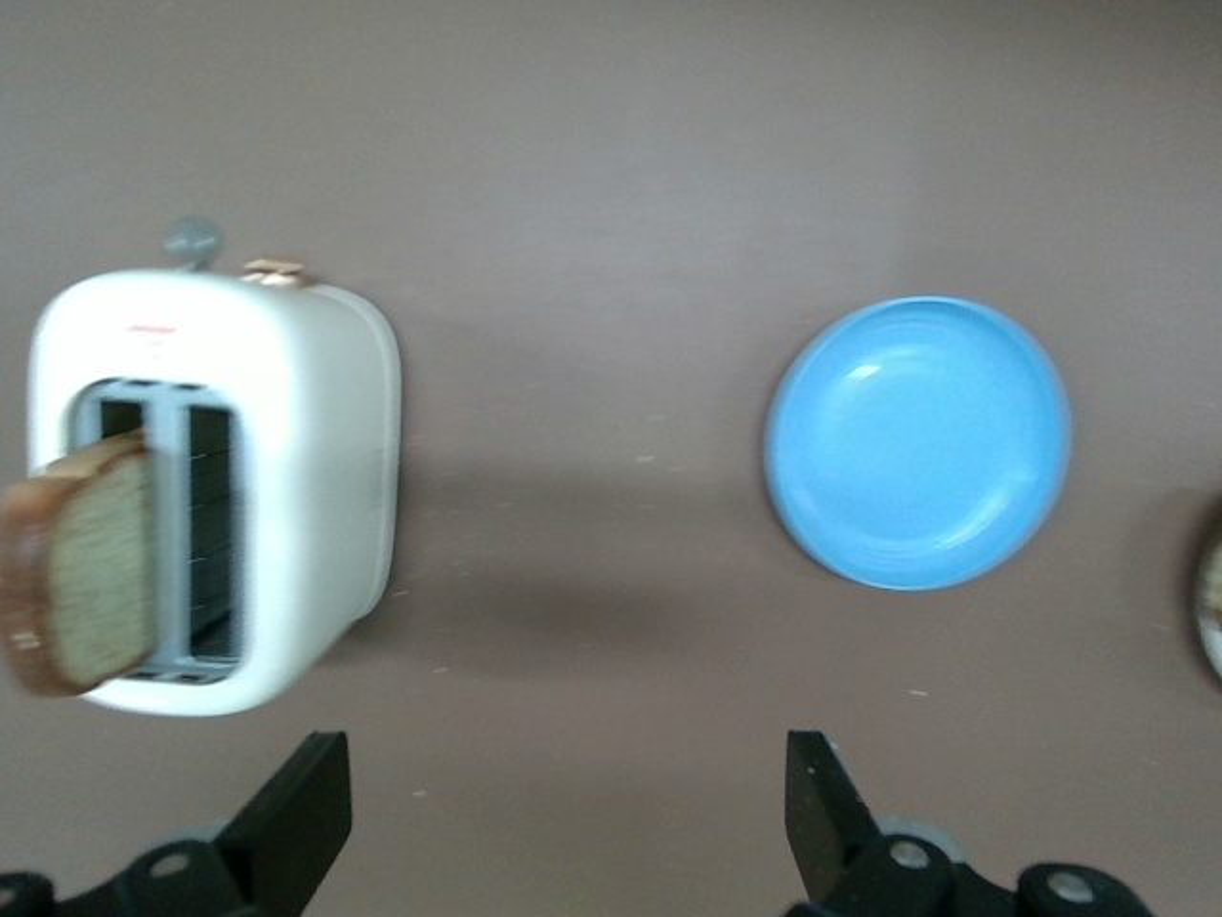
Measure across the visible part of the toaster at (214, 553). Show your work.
True size ≈ 21.6 cm
Opposite edges: (214, 274), (214, 713)
Size in pixels = 713 − 274 = 439 px
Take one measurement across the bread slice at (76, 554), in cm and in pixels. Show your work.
True size ≈ 10.3 cm
Opposite edges: (74, 453), (79, 691)
Size in pixels = √((79 − 74)² + (691 − 453)²) = 238 px
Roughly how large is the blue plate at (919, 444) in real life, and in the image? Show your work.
True size ≈ 20.5 cm
Opposite edges: (766, 443), (1068, 443)
Size in pixels = 1068 − 766 = 302 px
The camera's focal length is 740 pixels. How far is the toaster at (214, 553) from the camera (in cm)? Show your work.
Distance = focal length × true size / size in pixels = 740 × 21.6 / 439 = 36.4 cm
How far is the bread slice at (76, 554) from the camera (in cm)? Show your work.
Distance = focal length × true size / size in pixels = 740 × 10.3 / 238 = 32.0 cm
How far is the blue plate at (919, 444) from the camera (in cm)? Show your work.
Distance = focal length × true size / size in pixels = 740 × 20.5 / 302 = 50.2 cm
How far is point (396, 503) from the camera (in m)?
0.52
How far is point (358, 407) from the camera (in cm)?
42.5
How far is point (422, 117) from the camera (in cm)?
48.0
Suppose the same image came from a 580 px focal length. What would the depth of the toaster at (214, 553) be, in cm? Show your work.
Distance = focal length × true size / size in pixels = 580 × 21.6 / 439 = 28.5 cm
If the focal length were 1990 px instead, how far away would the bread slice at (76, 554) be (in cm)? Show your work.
Distance = focal length × true size / size in pixels = 1990 × 10.3 / 238 = 86.1 cm
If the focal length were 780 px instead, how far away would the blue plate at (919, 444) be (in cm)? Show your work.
Distance = focal length × true size / size in pixels = 780 × 20.5 / 302 = 52.9 cm
